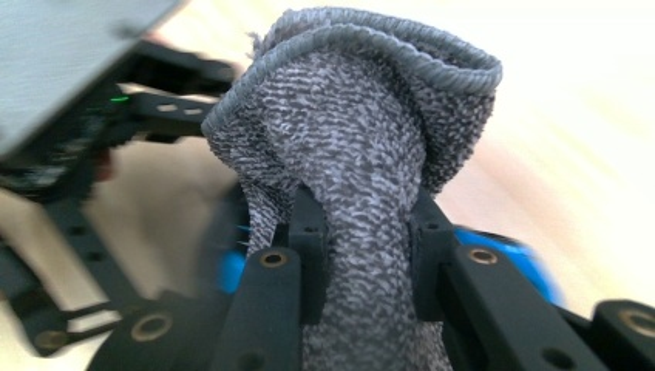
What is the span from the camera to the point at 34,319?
0.100 meters

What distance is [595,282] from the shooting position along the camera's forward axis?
0.501ft

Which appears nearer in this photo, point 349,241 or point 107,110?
point 349,241

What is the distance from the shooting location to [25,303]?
0.325ft

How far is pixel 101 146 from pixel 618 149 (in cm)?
25.1

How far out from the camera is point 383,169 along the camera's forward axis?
0.251 ft

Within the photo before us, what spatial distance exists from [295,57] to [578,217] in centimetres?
16.7

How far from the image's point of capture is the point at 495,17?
23.8 cm

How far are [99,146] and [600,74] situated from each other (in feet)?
0.898

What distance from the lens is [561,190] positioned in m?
0.174

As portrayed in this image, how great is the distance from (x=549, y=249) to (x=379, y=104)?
13.5cm

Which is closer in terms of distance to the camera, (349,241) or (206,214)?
(349,241)

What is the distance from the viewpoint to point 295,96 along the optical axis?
0.079 m

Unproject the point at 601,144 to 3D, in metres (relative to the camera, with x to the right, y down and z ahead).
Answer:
(0.153, -0.023, 0.186)

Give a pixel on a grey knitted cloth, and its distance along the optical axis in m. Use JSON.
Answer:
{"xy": [363, 155], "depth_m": 0.077}

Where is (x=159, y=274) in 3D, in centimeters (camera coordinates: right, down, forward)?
(-8.3, 4.4, 16.6)

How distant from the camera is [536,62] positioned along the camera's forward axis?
217mm

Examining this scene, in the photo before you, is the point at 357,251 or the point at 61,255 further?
the point at 61,255
